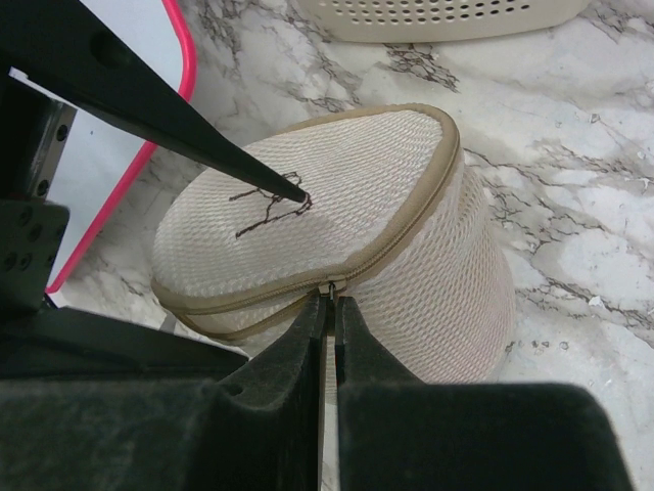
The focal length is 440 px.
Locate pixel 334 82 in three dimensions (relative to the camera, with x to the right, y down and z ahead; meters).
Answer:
(0.007, -0.140, 0.382)

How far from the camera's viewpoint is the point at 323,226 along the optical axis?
16.5 cm

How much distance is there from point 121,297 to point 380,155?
0.32 m

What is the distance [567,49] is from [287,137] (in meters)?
0.25

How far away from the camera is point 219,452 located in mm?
33

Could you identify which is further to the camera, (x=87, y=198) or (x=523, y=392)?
(x=87, y=198)

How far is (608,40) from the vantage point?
31.8 centimetres

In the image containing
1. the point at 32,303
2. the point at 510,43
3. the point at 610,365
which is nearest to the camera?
the point at 32,303

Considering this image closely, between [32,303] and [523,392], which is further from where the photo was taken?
[32,303]

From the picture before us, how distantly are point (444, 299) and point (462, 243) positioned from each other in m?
0.02

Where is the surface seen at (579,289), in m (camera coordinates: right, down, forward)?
(0.176, 0.031, 0.296)

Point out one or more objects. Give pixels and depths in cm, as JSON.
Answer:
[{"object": "laundry bag", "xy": [345, 194], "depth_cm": 17.3}]

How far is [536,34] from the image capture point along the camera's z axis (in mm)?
335

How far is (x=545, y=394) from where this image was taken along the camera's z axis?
0.107 ft

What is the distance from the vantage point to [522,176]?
32.1cm

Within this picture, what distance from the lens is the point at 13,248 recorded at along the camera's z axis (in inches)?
5.57

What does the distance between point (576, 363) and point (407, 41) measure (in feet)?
0.91

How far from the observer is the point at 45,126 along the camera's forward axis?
0.486ft
